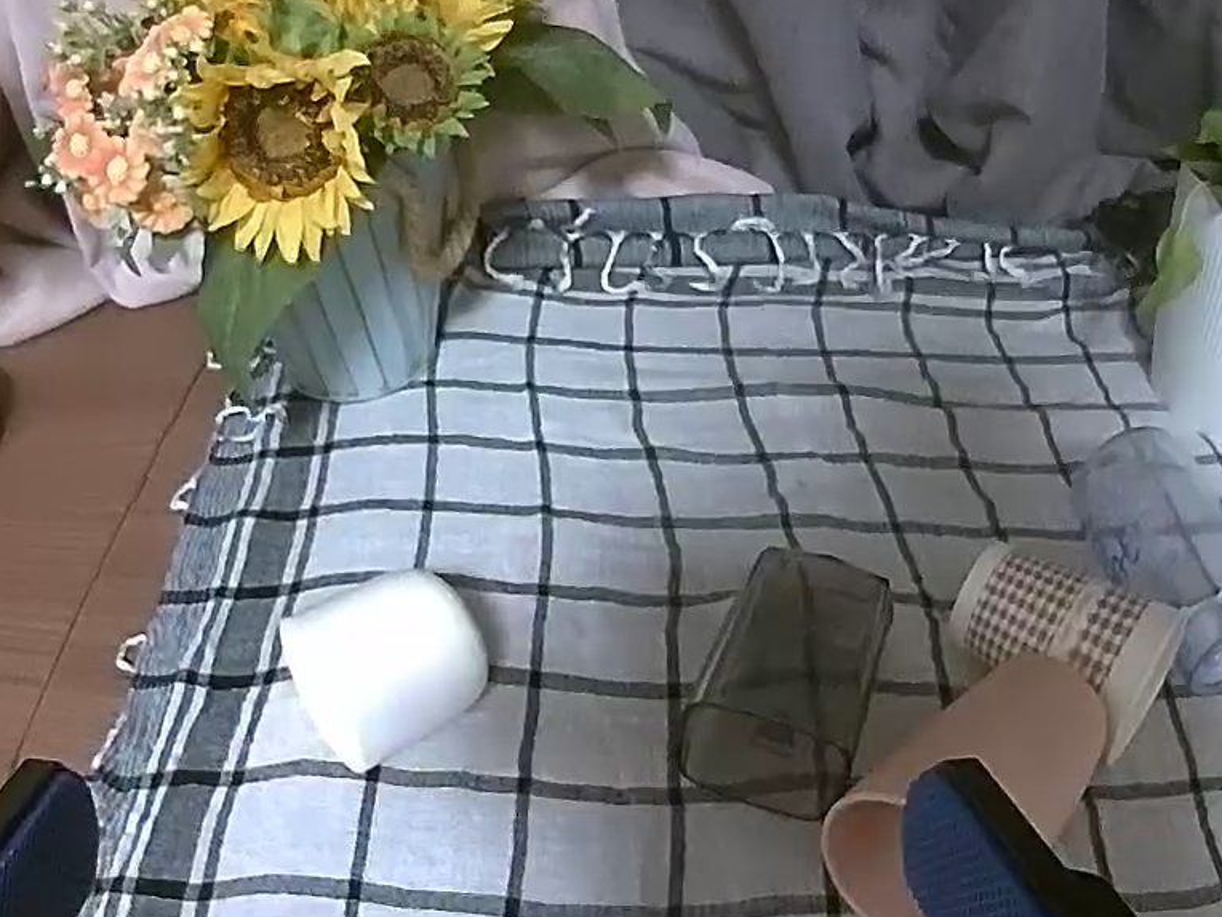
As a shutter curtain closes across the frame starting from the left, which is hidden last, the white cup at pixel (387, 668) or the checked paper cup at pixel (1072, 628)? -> the checked paper cup
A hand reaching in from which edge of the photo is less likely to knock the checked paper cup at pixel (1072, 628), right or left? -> left
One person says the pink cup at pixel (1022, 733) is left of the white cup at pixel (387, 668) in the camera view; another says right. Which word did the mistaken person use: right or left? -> left
